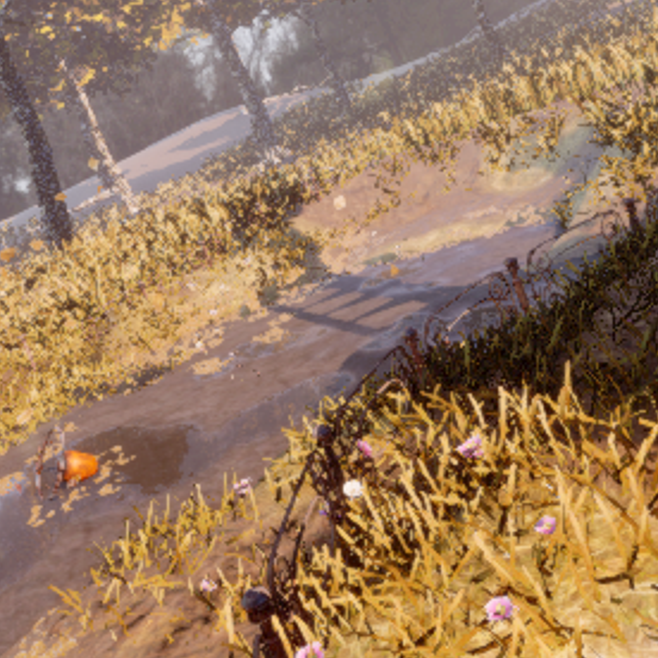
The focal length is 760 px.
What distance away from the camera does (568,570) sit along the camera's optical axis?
4414 mm

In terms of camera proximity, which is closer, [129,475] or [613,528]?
[613,528]

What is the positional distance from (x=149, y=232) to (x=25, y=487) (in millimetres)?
14561

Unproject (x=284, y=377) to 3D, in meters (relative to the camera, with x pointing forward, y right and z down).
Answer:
(12.42, -0.78, 0.71)

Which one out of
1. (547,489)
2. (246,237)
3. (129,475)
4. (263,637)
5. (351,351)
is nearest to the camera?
(263,637)

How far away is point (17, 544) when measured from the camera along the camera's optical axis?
9.55 meters

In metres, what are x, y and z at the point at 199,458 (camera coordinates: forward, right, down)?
(10.33, -1.80, 1.68)

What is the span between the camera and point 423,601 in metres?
4.28

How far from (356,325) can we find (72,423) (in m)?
5.51

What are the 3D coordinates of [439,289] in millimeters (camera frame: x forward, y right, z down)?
(14366, 1930, -810)

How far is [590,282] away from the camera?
834 centimetres

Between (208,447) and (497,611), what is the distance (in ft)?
23.1

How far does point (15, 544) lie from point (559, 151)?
1473 centimetres

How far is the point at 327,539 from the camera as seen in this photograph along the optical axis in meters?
7.17

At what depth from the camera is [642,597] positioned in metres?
4.13

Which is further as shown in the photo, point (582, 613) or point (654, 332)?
point (654, 332)

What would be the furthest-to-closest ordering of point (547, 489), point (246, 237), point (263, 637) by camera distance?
point (246, 237) → point (547, 489) → point (263, 637)

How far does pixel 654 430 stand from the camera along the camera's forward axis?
4953 mm

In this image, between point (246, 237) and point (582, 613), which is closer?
point (582, 613)

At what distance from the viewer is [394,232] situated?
19.8 meters

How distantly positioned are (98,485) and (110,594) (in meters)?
3.44

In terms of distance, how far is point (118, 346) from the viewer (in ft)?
58.4

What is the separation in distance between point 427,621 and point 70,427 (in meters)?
10.6
